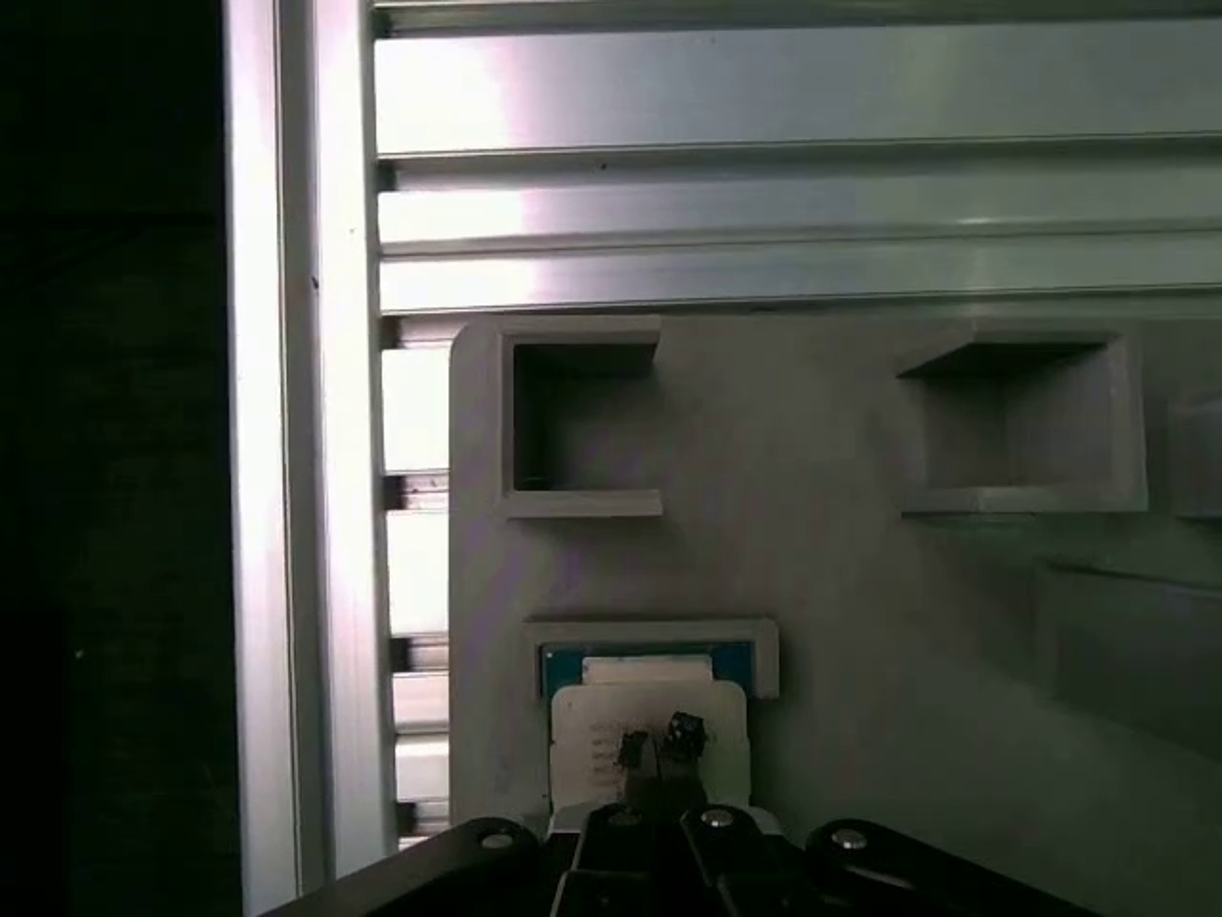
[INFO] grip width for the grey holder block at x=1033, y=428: 0.047 metres
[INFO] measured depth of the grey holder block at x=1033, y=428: 0.172 metres
